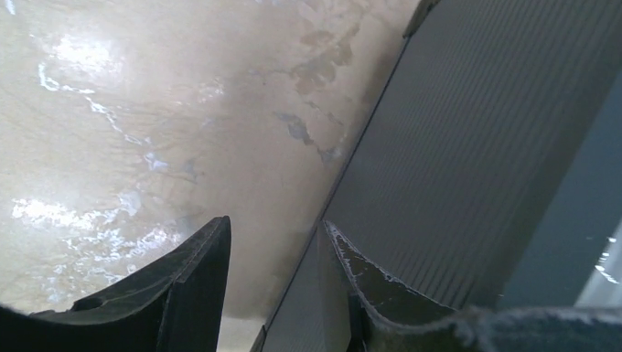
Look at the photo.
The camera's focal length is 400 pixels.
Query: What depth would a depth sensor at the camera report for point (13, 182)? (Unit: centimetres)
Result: 25.7 centimeters
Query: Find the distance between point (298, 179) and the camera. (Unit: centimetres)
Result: 33.8 centimeters
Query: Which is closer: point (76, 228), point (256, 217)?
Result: point (76, 228)
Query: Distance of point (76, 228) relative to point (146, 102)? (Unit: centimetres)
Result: 10.5 centimeters
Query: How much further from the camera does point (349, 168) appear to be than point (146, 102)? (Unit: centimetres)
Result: 4.3 centimeters
